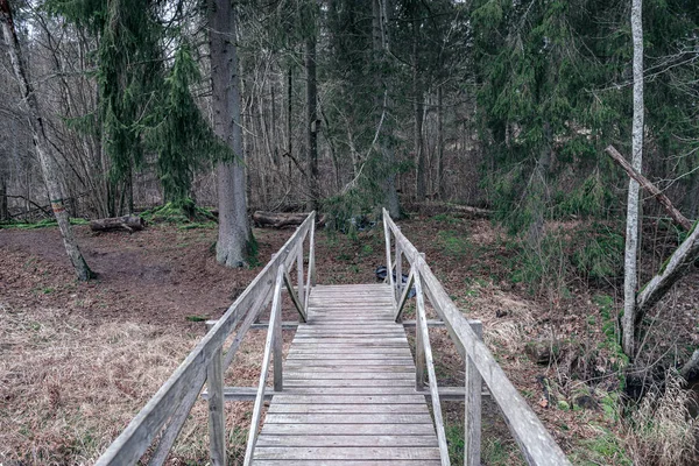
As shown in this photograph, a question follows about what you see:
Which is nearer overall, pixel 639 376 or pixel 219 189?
pixel 639 376

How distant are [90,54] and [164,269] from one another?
452 centimetres

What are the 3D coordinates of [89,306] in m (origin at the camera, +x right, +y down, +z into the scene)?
(-4.45, 1.27, 7.76)

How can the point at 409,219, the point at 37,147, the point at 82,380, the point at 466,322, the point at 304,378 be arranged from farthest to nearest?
the point at 409,219 > the point at 37,147 > the point at 82,380 > the point at 304,378 > the point at 466,322

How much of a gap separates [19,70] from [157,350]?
5.86m

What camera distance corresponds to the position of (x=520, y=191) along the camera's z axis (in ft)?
32.5

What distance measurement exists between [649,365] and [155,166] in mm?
8792

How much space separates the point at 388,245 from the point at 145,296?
15.5 feet

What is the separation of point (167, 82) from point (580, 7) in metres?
7.92

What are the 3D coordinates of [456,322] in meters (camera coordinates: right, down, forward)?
(0.61, 0.51, 2.61)

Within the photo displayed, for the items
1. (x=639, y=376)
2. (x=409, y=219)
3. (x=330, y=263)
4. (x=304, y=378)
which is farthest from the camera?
(x=409, y=219)

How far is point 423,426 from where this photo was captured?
11.1ft

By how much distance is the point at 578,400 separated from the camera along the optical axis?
562 cm

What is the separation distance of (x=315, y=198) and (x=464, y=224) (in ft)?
16.1

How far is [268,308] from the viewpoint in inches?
310

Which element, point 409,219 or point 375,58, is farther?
point 409,219

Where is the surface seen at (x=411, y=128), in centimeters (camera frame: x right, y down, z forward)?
(290, -486, 2112)

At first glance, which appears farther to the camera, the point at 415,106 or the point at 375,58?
the point at 415,106

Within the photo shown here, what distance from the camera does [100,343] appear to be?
6285mm

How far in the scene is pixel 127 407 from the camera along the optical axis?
481 cm

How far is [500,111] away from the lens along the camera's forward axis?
9.19 meters

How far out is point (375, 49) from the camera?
40.3 ft

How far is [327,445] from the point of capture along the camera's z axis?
10.4ft
